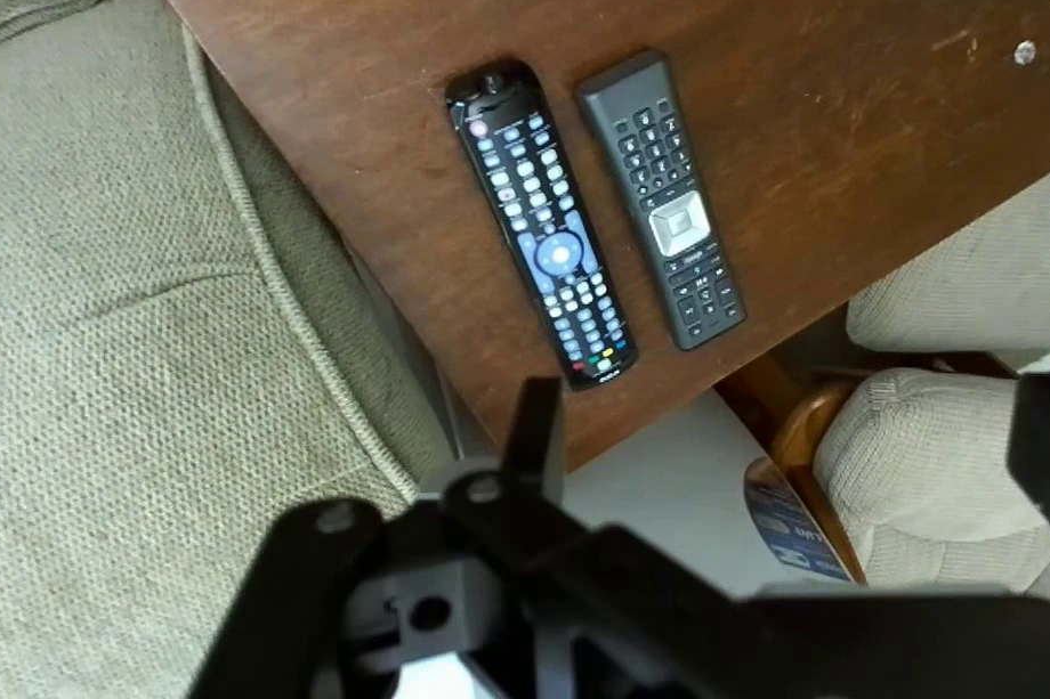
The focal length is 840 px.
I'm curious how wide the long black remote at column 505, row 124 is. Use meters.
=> 0.045
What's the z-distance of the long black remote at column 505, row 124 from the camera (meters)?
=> 0.420
